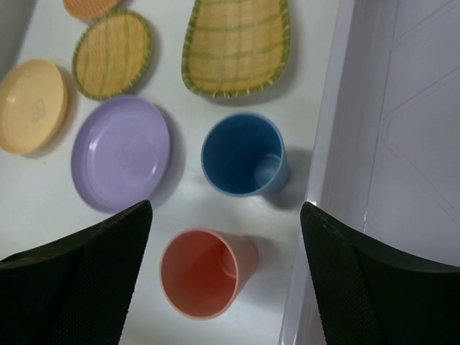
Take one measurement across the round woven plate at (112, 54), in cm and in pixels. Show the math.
True span: about 17.5 cm
Edges: (78, 88), (145, 21)
Span in the image = sqrt((145 - 78)^2 + (88 - 21)^2) = 95 px
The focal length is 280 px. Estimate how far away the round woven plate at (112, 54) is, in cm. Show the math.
Distance from the camera = focal length * true span / span in the image = 280 * 17.5 / 95 = 51.6 cm
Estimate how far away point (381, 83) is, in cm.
36.4
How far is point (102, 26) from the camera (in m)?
0.533
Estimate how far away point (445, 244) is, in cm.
31.3
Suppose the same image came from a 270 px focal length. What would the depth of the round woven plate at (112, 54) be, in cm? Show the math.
Distance from the camera = focal length * true span / span in the image = 270 * 17.5 / 95 = 49.7 cm
